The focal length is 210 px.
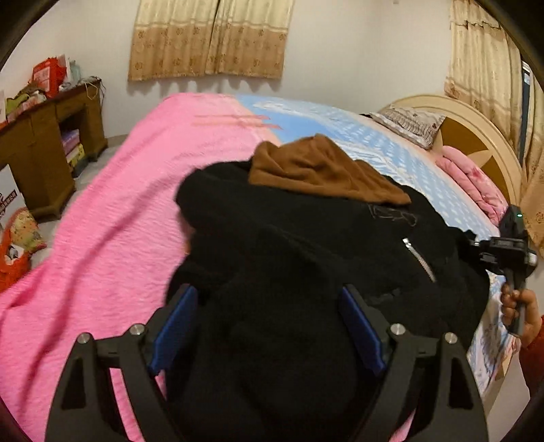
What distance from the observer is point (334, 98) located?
5.978 feet

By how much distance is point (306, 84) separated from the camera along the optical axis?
1.68 metres

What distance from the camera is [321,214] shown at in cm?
21.1

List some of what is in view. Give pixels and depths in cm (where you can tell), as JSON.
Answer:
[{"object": "pillow", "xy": [408, 122], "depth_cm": 111.3}, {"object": "brown-lined hood", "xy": [323, 170], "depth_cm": 27.6}, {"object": "cluttered brown desk", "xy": [44, 143]}, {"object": "large black jacket", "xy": [306, 238]}, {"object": "pink cover", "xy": [119, 211], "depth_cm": 21.4}]

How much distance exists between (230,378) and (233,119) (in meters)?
0.65

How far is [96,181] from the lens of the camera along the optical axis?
0.25 m

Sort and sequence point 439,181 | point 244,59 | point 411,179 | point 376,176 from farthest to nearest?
point 244,59 > point 439,181 > point 411,179 > point 376,176

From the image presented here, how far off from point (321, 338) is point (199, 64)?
2.00m

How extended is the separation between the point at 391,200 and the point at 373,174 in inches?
2.94

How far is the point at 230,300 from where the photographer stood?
0.12m

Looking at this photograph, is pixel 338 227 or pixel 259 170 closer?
pixel 338 227

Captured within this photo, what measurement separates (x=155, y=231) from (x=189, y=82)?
188.3 centimetres

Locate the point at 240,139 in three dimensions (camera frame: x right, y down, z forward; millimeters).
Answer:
(-56, -216, 450)

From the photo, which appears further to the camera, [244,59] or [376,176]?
[244,59]

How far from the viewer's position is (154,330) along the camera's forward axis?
0.220 feet

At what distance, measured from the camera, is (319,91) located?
5.766 ft

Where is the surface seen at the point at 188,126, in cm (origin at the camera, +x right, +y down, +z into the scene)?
(-20.2, -28.1, 47.6)

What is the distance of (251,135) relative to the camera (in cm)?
48.3
